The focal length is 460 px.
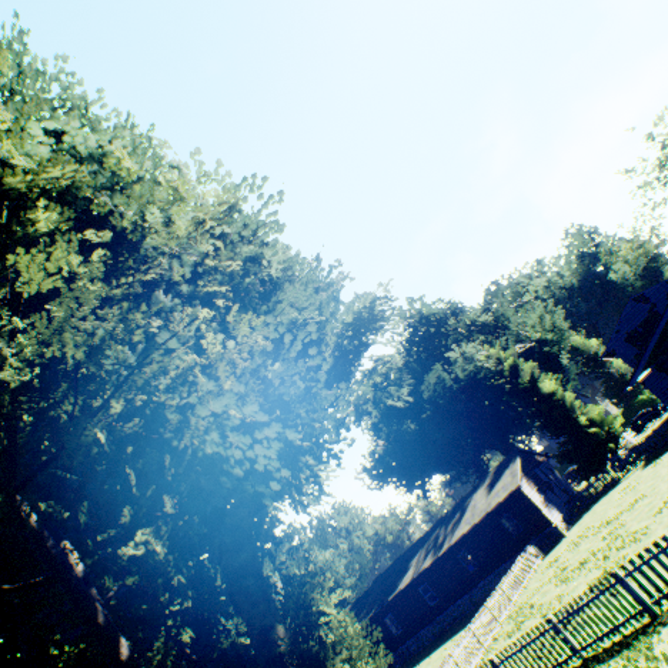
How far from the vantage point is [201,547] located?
18.3 m

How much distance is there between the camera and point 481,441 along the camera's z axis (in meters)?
52.0

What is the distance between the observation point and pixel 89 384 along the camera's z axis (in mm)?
9955

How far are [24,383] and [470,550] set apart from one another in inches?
1449

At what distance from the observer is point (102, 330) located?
13.8 meters

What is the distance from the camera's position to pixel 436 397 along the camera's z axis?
52.3m

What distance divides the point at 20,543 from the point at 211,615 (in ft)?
43.9

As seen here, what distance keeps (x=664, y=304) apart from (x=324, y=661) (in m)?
43.9

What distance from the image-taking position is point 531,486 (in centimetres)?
3676

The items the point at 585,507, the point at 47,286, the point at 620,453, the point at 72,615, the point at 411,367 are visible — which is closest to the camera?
the point at 47,286

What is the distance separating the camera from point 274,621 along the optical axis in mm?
23689

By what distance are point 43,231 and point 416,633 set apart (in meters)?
43.0

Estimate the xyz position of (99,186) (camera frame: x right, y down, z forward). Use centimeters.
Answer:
(-898, -564, 1722)

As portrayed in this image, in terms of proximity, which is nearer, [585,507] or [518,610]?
[518,610]

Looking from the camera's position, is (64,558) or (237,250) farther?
(237,250)

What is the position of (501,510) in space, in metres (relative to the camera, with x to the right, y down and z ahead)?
(13.02, 13.71, 35.88)

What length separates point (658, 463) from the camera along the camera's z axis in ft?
99.3

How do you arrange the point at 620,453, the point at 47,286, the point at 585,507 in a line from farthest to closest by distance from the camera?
the point at 620,453 → the point at 585,507 → the point at 47,286

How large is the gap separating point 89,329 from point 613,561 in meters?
21.5

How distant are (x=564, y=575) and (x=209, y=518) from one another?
18.2 m

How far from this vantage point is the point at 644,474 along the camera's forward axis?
101 ft

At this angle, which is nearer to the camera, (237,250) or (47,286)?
(47,286)

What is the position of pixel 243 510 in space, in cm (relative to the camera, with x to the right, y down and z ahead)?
(-554, 1076, 2776)
